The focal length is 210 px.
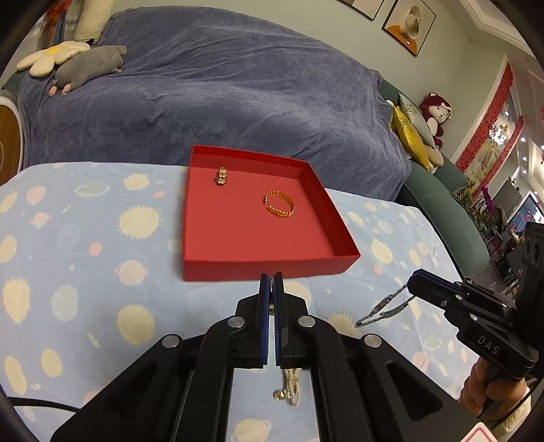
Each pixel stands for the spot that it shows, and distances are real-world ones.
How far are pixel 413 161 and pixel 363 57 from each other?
93.5 cm

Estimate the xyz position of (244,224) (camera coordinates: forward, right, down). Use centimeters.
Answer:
(32.1, -4.4, -0.6)

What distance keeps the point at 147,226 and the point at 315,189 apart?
0.988ft

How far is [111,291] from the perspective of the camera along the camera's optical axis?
17.9 centimetres

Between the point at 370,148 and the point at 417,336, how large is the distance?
954 mm

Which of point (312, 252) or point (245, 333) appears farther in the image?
point (312, 252)

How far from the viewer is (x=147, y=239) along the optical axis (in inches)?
9.49

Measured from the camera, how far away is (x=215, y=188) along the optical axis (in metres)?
0.351

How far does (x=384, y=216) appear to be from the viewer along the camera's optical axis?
508 mm

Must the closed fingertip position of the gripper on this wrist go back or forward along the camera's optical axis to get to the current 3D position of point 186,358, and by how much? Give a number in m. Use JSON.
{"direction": "back", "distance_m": 0.067}

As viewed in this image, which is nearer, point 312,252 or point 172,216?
point 172,216

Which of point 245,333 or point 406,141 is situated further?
point 406,141

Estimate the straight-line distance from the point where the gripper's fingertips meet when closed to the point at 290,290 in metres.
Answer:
0.150

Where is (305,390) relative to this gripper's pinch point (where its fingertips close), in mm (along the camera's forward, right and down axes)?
(53, 36, 146)

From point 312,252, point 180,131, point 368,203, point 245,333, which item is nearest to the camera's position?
point 245,333

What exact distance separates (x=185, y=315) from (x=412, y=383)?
0.709ft

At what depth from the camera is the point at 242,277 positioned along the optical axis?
247mm

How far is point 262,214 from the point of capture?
1.142 feet

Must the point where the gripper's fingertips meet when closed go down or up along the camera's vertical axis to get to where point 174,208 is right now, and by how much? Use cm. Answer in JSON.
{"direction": "up", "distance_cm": 6.4}

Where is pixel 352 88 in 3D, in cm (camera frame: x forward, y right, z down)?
(114.2, 54.3, -96.3)

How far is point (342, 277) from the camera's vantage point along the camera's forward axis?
31.6cm

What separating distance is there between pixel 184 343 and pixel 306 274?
0.767ft

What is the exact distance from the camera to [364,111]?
1154 millimetres

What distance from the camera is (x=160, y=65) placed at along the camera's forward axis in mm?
735

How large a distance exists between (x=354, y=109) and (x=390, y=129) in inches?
13.61

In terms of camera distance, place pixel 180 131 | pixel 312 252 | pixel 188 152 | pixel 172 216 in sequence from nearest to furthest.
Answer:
1. pixel 172 216
2. pixel 312 252
3. pixel 180 131
4. pixel 188 152

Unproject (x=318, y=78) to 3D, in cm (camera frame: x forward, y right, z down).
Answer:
(104.2, 27.9, -93.3)
